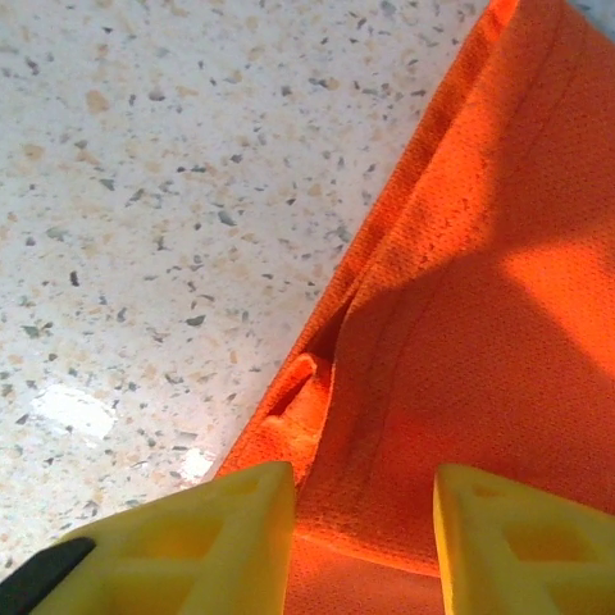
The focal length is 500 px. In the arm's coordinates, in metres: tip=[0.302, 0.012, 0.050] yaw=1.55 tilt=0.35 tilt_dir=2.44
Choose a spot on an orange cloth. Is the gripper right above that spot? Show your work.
Orange cloth: at (540, 314)
Spot straight below the gripper: (343, 442)
Gap right in the image ≈ 0.052 m
Gap up in the image ≈ 0.025 m
Image right, in the arm's axes = (cos(yaw), sin(yaw)) = (cos(1.55), sin(1.55)) = (0.021, 1.000)
Image up, in the arm's axes = (-sin(yaw), cos(yaw)) = (-1.000, 0.021)
Move = gap right × image right + gap up × image up = 0.052 × (0.021, 1.000) + 0.025 × (-1.000, 0.021) = (-0.024, 0.053) m
New position = tip + move = (0.302, 0.012) + (-0.024, 0.053) = (0.278, 0.065) m
Length of the move = √((-0.024)² + 0.053²) = 0.058 m
Lined up (within 0.02 m)? 0.058 ≥ 0.02, so no
